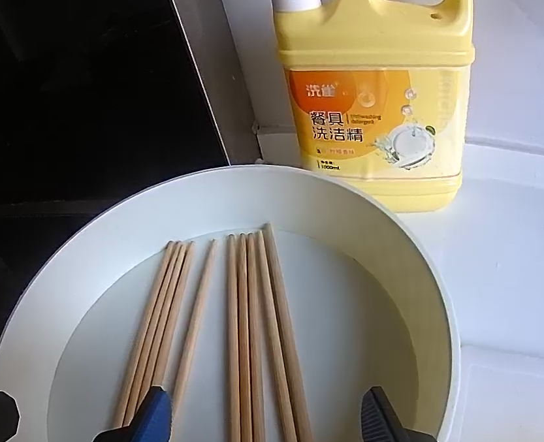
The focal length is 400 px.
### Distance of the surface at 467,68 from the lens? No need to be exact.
Approx. 24 centimetres

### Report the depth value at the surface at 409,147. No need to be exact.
Approx. 29 centimetres

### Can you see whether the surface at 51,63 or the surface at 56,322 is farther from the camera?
The surface at 51,63

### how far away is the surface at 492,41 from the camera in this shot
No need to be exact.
Approx. 28 centimetres

